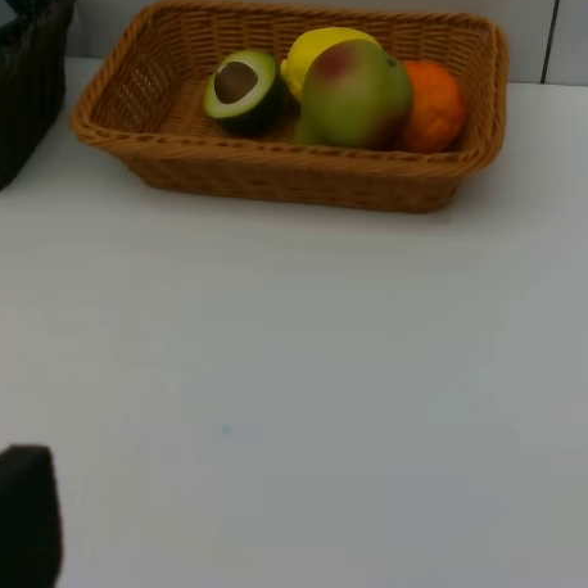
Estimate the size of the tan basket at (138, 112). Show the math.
Physical size ≈ 30.1 cm
Edge pixels: (84, 94), (505, 117)
Apparent size = √((505 - 84)² + (117 - 94)²) = 422 px
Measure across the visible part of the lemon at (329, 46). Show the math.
Physical size ≈ 6.6 cm
Edge pixels: (284, 78), (355, 29)
Apparent size = √((355 - 284)² + (78 - 29)²) = 86 px
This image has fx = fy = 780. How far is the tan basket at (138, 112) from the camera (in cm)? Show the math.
Depth = focal length × physical size / apparent size = 780 × 30.1 / 422 = 55.6 cm
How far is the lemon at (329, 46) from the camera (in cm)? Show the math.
Depth = focal length × physical size / apparent size = 780 × 6.6 / 86 = 59.9 cm
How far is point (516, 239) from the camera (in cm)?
55.4
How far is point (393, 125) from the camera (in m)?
0.55
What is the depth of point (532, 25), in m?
0.65
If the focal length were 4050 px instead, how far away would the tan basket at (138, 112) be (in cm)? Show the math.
Depth = focal length × physical size / apparent size = 4050 × 30.1 / 422 = 288.9 cm
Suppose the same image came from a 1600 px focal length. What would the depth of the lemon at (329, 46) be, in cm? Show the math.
Depth = focal length × physical size / apparent size = 1600 × 6.6 / 86 = 122.8 cm
